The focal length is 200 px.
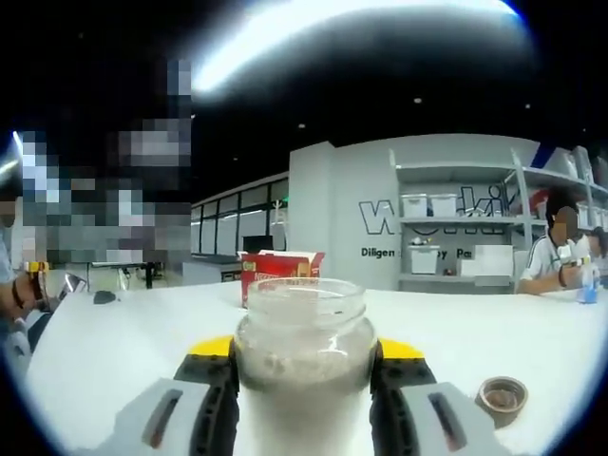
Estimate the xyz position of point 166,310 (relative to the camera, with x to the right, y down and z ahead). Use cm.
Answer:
(-41.2, 18.8, 46.6)

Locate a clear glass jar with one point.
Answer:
(302, 366)

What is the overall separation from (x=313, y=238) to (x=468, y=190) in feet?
7.331

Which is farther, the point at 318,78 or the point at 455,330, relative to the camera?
the point at 318,78

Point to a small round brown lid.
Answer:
(502, 394)

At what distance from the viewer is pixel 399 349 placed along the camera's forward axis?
0.285ft

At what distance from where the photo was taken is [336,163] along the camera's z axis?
9.301 ft

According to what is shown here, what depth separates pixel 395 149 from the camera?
2350mm

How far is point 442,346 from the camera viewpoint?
11.69 inches

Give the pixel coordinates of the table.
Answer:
(494,333)

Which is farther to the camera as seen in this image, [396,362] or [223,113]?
[223,113]

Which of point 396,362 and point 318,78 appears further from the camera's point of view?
point 318,78

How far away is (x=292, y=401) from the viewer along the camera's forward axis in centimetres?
6.7

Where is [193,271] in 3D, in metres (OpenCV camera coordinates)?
(-1.662, 0.366, 2.607)

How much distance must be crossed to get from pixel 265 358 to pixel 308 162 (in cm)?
308.3

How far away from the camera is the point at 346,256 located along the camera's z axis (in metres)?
2.762

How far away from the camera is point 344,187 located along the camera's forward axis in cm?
277.5

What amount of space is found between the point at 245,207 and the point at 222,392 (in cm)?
485.8

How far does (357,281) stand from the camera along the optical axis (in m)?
2.665

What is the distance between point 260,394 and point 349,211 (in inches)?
110.07
